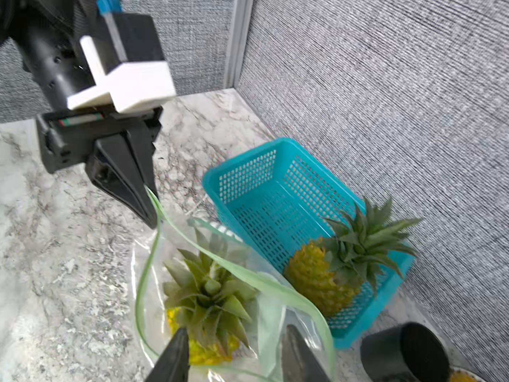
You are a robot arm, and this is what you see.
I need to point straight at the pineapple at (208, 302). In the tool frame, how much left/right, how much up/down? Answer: Left by 2.9 centimeters, then down by 9.3 centimeters
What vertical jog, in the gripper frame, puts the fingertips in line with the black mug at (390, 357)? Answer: Down by 27.3 centimeters
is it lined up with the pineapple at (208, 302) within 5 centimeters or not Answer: Nope
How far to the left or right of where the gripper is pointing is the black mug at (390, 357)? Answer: Right by 23.3 centimeters
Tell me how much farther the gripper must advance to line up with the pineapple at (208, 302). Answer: 10.4 centimeters
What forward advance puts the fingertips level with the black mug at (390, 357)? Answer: 17.2 centimeters
